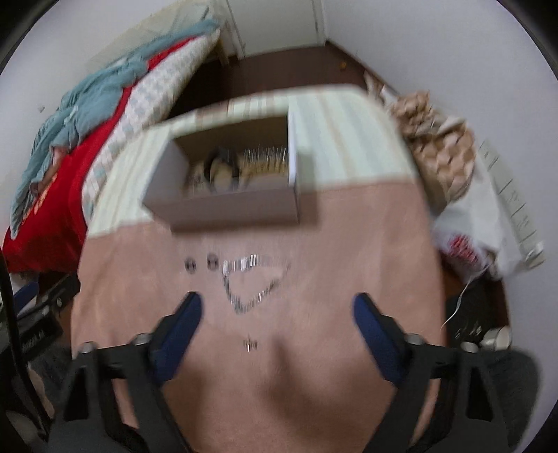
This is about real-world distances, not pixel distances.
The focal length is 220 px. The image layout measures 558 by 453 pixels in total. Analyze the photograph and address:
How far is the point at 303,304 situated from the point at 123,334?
0.251 m

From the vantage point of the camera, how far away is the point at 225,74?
1.508 m

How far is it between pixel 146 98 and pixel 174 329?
2.633ft

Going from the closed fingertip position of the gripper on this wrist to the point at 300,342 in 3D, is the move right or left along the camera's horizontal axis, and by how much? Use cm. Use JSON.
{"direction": "right", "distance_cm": 2.2}

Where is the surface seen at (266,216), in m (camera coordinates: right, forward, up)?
(-0.012, 0.244, 0.023)

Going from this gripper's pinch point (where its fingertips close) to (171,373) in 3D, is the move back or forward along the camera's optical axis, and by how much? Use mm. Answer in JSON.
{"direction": "back", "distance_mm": 64}

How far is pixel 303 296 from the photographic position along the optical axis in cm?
21.1

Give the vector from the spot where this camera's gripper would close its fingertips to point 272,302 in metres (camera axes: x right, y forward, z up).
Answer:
(-0.005, 0.084, -0.031)

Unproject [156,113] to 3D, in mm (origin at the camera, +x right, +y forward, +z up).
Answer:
(-386, 525, 395)

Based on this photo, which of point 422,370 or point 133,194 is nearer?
point 422,370

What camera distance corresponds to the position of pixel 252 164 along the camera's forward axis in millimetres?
291

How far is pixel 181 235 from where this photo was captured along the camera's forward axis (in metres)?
0.269

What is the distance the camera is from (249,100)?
38.2 centimetres

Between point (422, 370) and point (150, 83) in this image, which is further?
point (150, 83)

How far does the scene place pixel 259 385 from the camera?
0.179 meters

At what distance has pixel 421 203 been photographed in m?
0.232

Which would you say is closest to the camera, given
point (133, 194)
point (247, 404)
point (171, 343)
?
point (171, 343)

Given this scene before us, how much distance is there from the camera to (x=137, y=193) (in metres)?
0.326

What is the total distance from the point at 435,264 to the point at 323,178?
0.178 meters

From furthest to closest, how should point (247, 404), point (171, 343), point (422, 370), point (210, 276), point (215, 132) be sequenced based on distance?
point (215, 132) → point (210, 276) → point (247, 404) → point (171, 343) → point (422, 370)

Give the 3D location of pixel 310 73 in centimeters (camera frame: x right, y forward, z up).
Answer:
(25.1, 125.1, 121.8)

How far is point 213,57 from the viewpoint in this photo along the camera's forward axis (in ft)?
5.304

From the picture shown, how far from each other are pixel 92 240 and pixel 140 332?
0.236 meters

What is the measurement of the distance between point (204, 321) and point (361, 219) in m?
0.211

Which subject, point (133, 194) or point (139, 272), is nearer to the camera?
point (139, 272)

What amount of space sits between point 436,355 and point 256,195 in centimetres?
18.9

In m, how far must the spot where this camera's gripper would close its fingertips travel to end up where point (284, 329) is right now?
0.090
